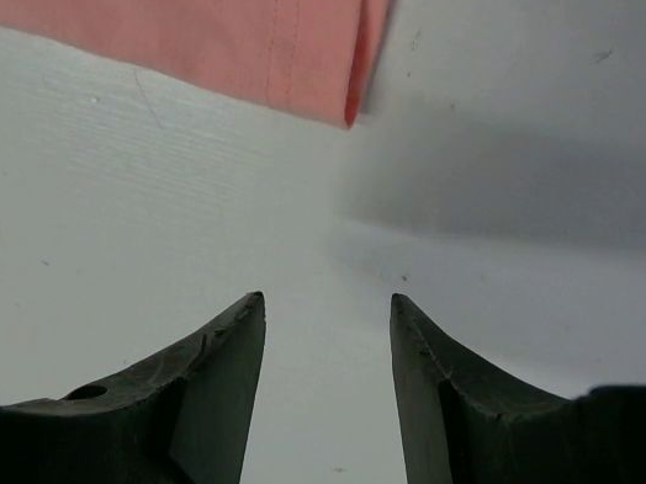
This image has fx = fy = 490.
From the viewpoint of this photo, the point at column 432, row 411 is 7.7 centimetres away.
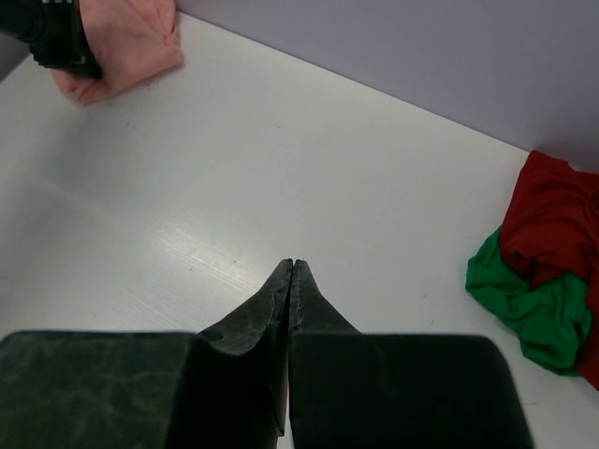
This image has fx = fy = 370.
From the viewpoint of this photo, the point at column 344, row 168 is 58.4 centimetres away.
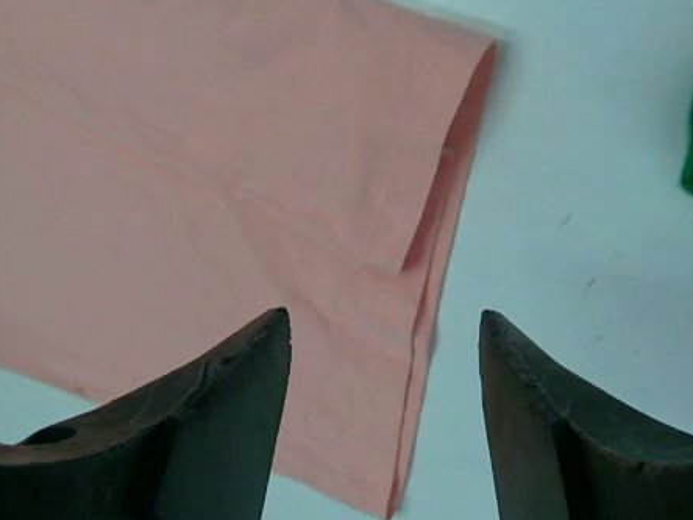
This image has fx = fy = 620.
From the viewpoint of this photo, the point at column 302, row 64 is 32.8 centimetres away.
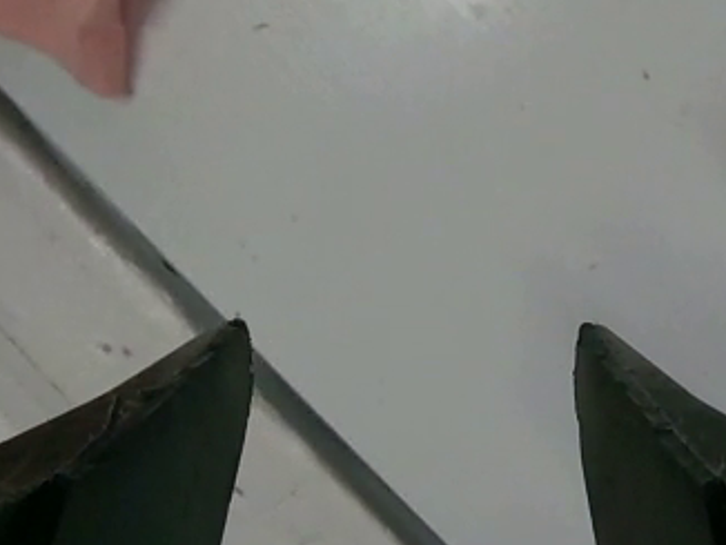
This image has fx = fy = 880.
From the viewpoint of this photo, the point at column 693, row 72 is 25.8 centimetres away.
